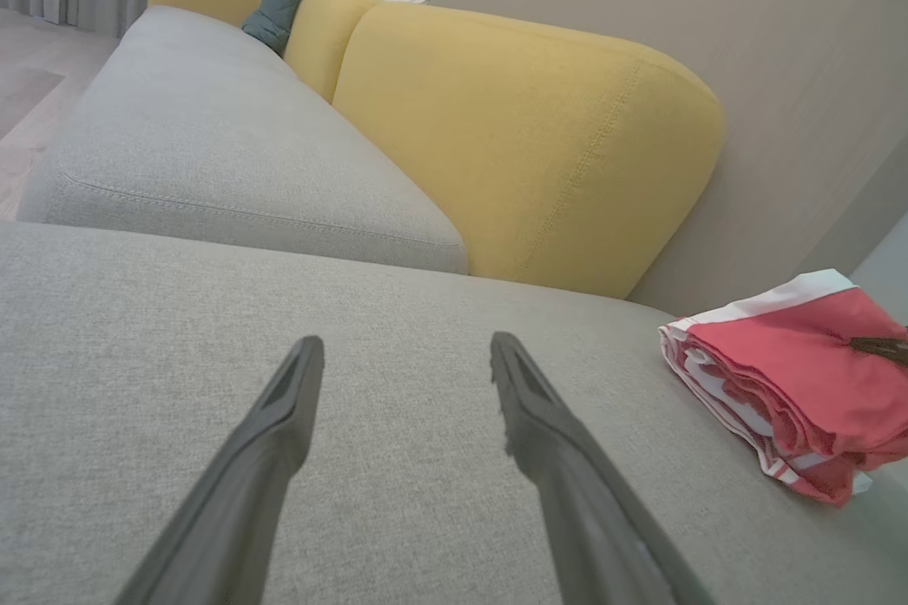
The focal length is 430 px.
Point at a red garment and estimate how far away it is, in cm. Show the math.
Position in the image: (833, 411)
Opposite edges: (774, 289), (858, 470)
Span in the image = sqrt((858 - 774)^2 + (470 - 289)^2) = 200 px
True span ≈ 14.7 cm
Distance from the camera = focal length * true span / span in the image = 430 * 14.7 / 200 = 31.6 cm
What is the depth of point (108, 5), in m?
2.611
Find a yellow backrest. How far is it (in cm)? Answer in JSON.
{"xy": [548, 124], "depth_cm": 60.9}
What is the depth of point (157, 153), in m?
0.467
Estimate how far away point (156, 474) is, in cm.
15.3
